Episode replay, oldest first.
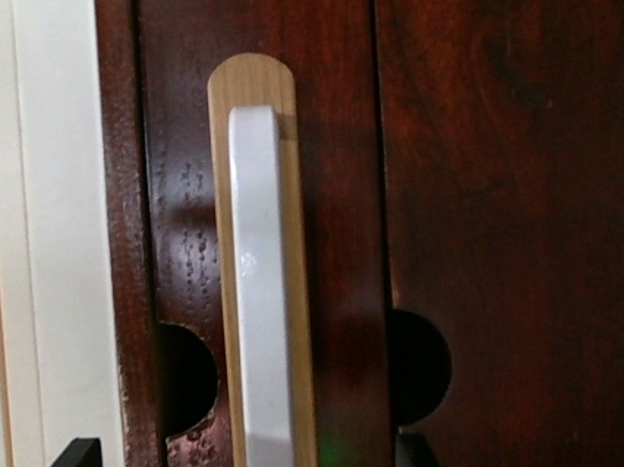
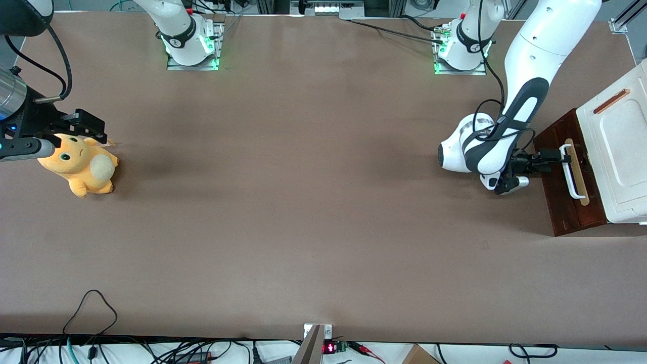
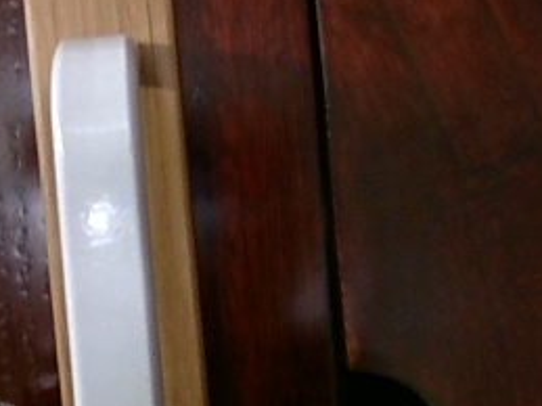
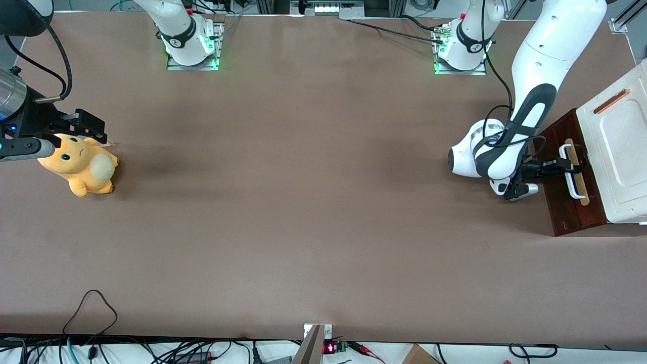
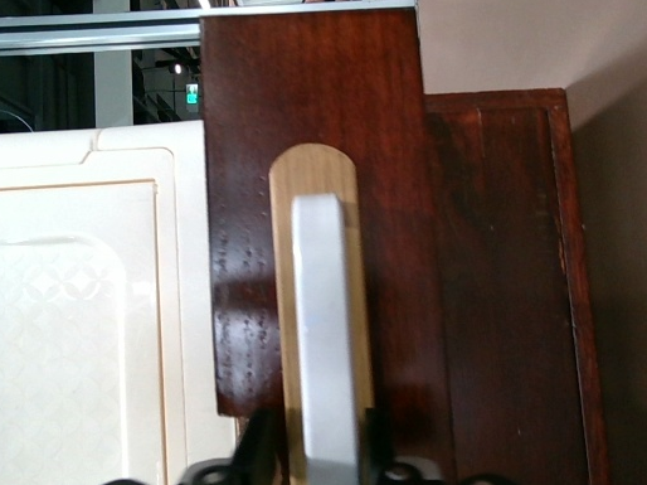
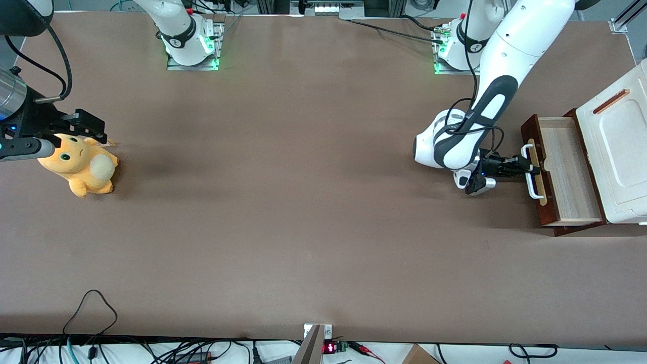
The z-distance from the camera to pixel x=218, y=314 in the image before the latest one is 6.6 in.
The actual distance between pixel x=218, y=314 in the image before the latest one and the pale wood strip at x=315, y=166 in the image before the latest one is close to 2.3 in.
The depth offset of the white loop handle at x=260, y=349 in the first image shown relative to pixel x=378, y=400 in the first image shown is -1.2 in.
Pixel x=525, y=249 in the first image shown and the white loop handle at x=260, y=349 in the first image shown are 3.8 in apart.
